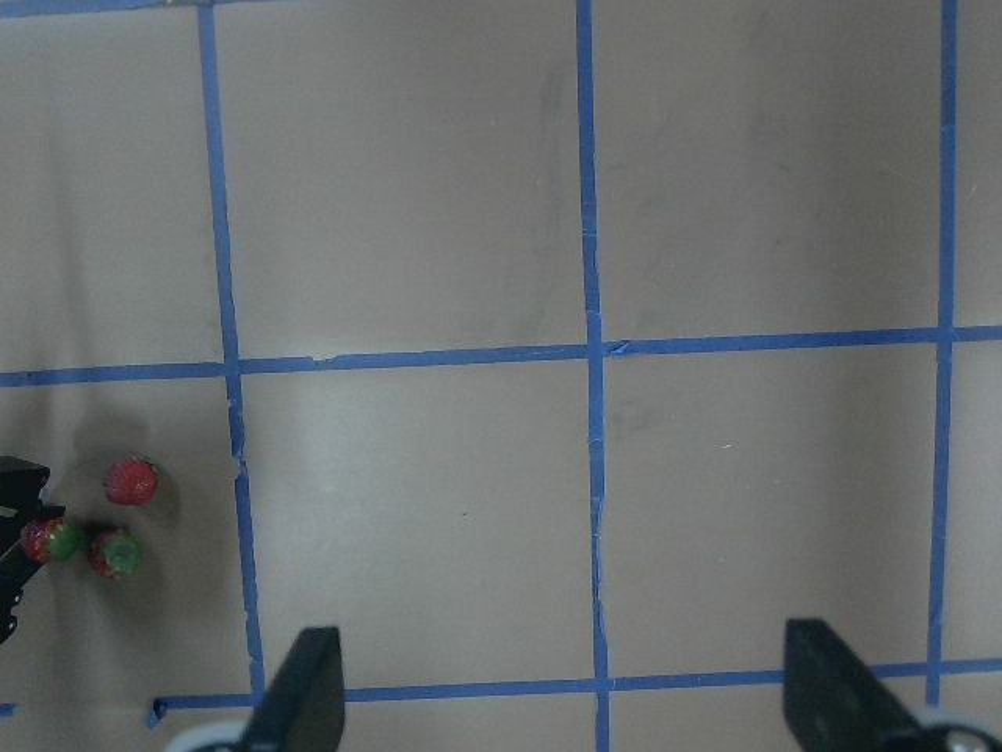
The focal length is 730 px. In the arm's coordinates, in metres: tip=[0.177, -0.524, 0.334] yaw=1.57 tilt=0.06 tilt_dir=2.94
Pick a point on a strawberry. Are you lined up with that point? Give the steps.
Strawberry: at (130, 481)
Spot straight below the gripper: (521, 440)
Error right in the picture ≈ -0.251 m
Error up in the picture ≈ -0.015 m
Picture right, in the arm's axes = (cos(yaw), sin(yaw)) = (cos(1.57), sin(1.57)) = (0.001, 1.000)
Picture up, in the arm's axes = (-sin(yaw), cos(yaw)) = (-1.000, 0.001)
Move = error right * picture right + error up * picture up = -0.251 * (0.001, 1.000) + (-0.015) * (-1.000, 0.001) = (0.015, -0.251) m
Target = tip + move = (0.177, -0.524) + (0.015, -0.251) = (0.192, -0.775) m
Distance to move = sqrt(0.015^2 + (-0.251)^2) = 0.251 m
Lined up (within 0.02 m)? 0.251 >= 0.02, so no
